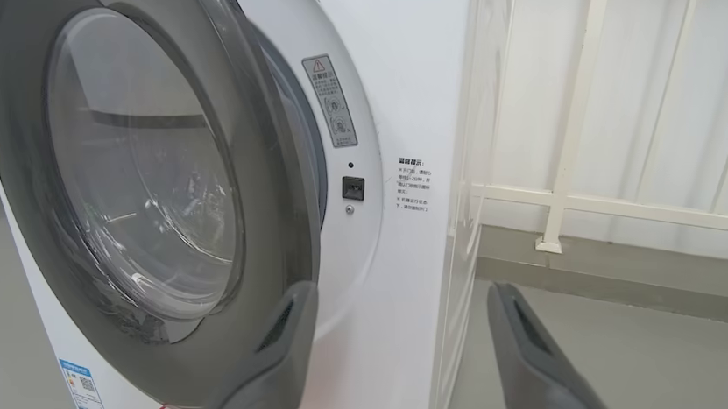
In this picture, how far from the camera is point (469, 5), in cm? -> 31.7 cm
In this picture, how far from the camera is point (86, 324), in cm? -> 53.0 cm
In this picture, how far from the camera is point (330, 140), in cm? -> 40.6 cm
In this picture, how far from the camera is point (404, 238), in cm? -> 39.0 cm
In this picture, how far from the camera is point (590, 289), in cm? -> 107.7 cm
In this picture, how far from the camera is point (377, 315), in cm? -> 42.7 cm
